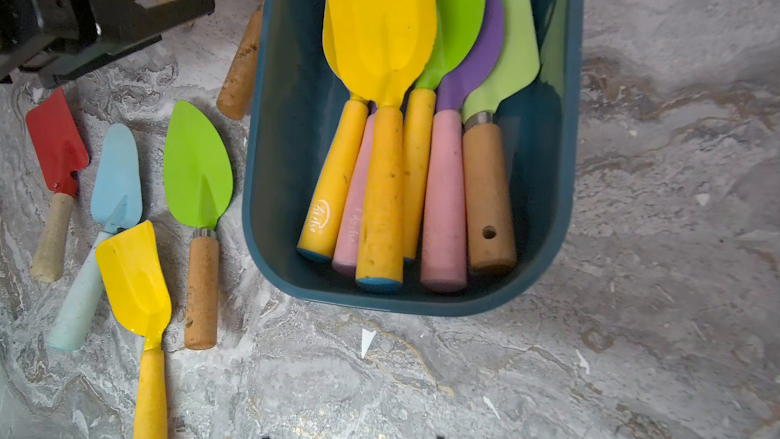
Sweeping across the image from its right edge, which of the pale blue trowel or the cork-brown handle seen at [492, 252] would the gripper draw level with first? the cork-brown handle
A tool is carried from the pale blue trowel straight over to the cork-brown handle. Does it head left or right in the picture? right
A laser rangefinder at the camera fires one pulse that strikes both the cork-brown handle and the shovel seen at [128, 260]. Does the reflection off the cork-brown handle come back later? no
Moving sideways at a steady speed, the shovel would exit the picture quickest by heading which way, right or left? left
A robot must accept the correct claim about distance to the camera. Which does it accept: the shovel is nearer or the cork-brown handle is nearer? the cork-brown handle is nearer
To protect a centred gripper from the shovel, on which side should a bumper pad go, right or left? left
